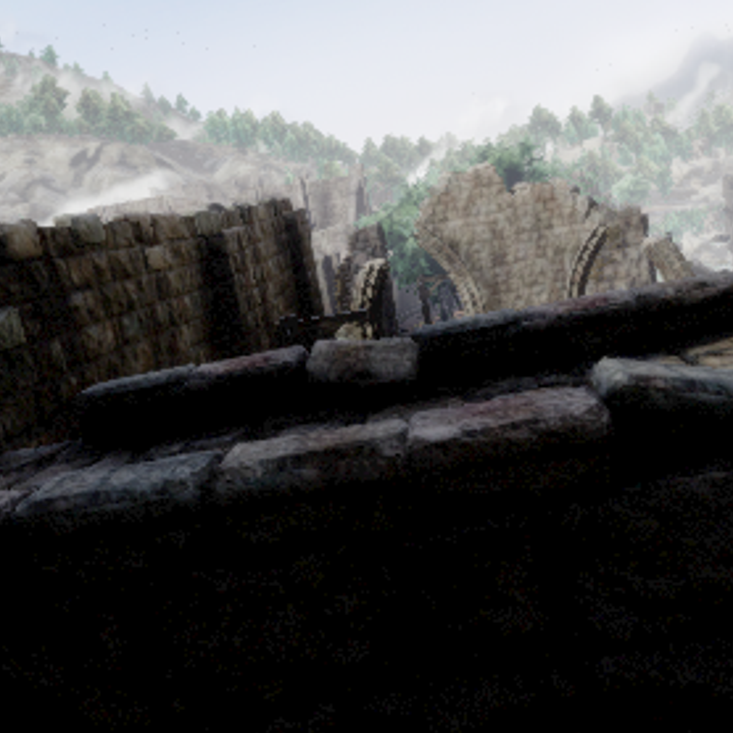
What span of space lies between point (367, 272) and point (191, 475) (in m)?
22.0

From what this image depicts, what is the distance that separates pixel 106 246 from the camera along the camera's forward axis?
36.3 feet

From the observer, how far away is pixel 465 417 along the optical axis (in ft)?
8.02

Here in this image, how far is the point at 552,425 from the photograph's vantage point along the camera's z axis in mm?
2318

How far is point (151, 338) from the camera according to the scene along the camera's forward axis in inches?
473

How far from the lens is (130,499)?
97.4 inches

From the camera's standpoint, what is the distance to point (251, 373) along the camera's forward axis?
4.24m

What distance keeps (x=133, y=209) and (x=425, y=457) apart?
227 ft

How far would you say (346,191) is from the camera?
246 ft

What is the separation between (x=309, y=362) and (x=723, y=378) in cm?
218

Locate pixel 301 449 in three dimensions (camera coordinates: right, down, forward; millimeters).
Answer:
(-174, 230, 2492)

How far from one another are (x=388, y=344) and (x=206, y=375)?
902 mm

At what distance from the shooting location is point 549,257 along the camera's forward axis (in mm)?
23559

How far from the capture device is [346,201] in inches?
2959

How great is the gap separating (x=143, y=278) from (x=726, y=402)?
1044 cm

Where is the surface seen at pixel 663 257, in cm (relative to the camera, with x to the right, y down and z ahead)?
(845, -314, 2295)

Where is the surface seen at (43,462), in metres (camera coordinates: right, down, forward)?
(-1.49, 0.43, 4.24)

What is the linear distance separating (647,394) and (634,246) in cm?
3262
